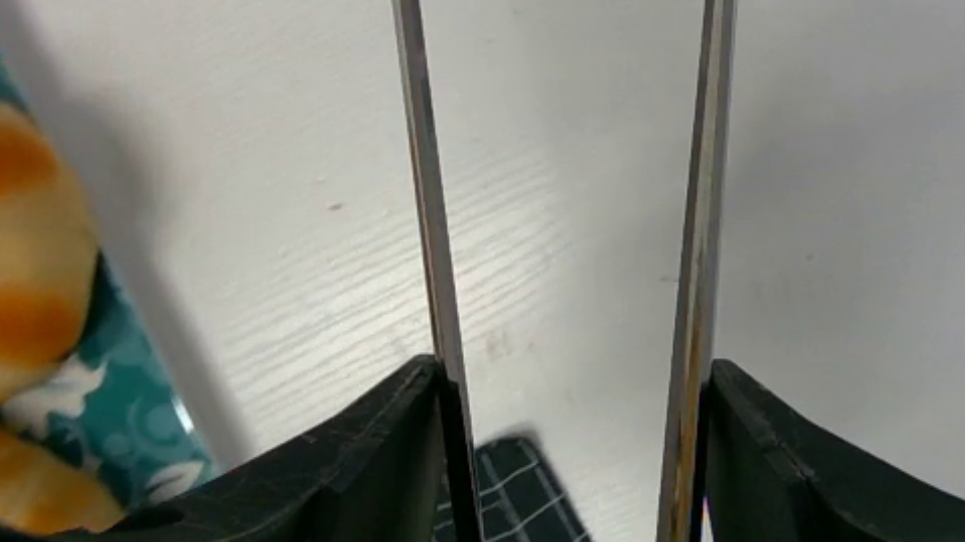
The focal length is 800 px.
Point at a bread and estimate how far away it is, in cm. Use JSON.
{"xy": [15, 240], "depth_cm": 23.6}
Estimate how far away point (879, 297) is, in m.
0.27
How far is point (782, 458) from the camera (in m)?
0.09
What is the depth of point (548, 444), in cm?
28.3
